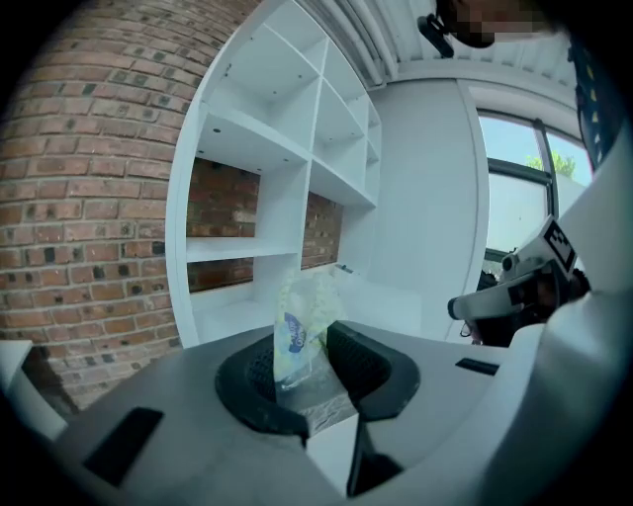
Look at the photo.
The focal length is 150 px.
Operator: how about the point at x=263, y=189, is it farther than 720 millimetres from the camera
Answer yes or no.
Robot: No.
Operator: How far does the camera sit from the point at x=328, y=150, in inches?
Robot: 30.0
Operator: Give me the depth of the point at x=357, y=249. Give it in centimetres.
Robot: 102.4
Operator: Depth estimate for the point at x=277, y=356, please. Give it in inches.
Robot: 3.3
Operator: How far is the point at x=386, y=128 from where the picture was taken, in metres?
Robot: 0.976
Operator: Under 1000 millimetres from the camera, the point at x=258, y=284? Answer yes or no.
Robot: Yes.
